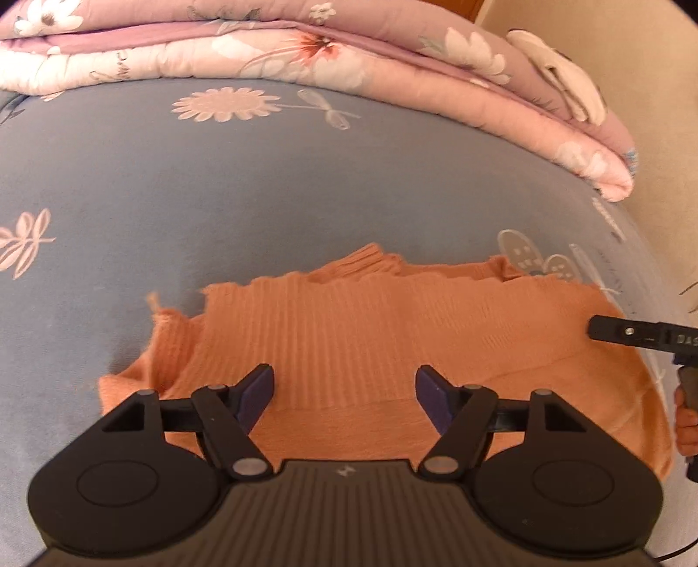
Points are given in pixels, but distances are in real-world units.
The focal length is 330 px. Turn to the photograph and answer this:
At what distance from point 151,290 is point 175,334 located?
67mm

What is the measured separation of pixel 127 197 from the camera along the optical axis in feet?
0.756

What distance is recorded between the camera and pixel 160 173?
0.256 m

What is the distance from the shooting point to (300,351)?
173 millimetres

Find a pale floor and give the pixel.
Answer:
(668, 153)

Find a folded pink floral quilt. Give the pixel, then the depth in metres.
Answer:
(393, 66), 0.427 metres

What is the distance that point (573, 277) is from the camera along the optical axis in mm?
337

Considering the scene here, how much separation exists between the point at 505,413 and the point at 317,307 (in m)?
0.127

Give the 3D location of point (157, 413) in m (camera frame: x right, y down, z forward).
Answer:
(-0.054, 0.034, 0.078)

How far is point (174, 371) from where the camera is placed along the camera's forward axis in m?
0.142

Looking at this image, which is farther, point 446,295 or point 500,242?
point 500,242

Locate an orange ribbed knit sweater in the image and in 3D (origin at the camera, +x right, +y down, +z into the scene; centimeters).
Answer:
(371, 332), at (1.5, 2.2, 19.0)

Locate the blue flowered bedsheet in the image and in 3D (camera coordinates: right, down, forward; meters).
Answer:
(218, 188), at (-0.111, -0.093, 0.262)

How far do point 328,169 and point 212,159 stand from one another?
118mm

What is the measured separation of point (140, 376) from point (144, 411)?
86mm

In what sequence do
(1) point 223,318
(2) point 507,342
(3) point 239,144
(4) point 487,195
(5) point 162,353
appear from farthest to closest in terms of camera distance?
(4) point 487,195, (3) point 239,144, (2) point 507,342, (1) point 223,318, (5) point 162,353

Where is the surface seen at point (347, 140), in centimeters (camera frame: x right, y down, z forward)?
(0.3, -18.6, 36.3)

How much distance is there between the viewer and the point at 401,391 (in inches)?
6.63

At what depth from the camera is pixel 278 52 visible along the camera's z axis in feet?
1.262

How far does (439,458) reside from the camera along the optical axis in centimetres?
6.0

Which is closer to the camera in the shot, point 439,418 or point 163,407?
point 163,407
